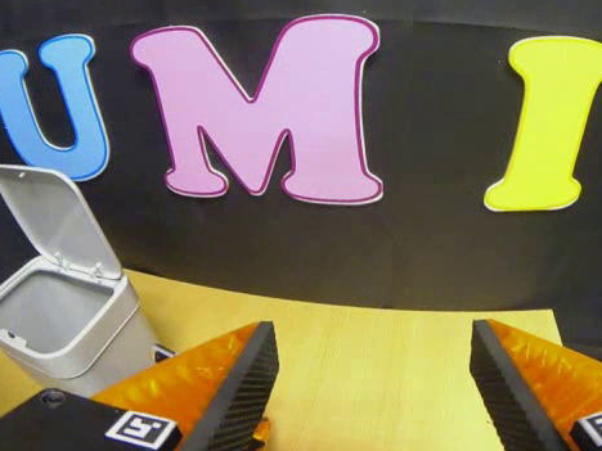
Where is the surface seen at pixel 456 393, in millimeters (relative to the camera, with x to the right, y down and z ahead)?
(241, 330, 609)

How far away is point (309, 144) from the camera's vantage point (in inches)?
22.89

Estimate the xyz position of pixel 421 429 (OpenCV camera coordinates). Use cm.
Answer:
(16.9, 37.2, 56.0)

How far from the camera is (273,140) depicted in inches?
23.28

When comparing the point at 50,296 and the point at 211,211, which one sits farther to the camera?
the point at 211,211

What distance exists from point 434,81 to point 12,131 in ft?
2.799

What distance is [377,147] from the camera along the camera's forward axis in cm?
56.4

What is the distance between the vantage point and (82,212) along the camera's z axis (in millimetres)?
458

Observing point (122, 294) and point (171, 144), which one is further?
point (171, 144)

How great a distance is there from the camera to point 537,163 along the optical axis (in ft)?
1.705

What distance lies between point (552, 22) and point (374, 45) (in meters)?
0.237

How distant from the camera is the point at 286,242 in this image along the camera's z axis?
723mm

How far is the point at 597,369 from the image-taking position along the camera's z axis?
0.094 meters

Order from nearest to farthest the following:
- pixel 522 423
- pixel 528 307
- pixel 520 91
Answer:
1. pixel 522 423
2. pixel 520 91
3. pixel 528 307

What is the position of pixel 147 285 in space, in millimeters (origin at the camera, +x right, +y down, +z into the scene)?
(-364, 173, 935)

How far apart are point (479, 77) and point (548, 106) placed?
11.0 cm

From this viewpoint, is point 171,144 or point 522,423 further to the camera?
point 171,144

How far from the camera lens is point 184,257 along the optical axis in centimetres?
82.8

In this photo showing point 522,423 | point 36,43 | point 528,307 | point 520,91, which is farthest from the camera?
point 528,307

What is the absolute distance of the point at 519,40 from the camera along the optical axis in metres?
0.418

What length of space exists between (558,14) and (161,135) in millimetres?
624

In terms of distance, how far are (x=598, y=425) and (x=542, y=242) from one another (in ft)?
2.077

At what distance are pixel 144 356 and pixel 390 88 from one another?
571 millimetres
